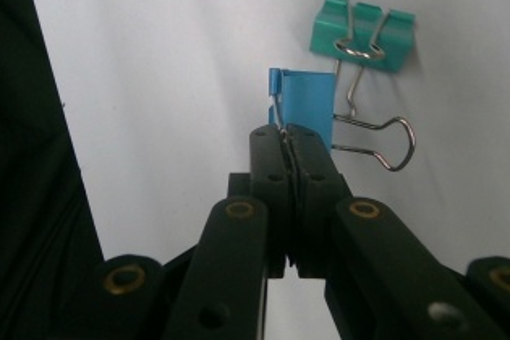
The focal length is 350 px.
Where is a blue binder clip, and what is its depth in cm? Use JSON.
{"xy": [305, 102], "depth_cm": 12.9}
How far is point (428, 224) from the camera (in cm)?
15.8
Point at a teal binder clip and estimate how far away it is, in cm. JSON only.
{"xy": [361, 31], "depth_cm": 14.6}
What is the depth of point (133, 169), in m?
0.18
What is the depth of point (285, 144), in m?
0.12
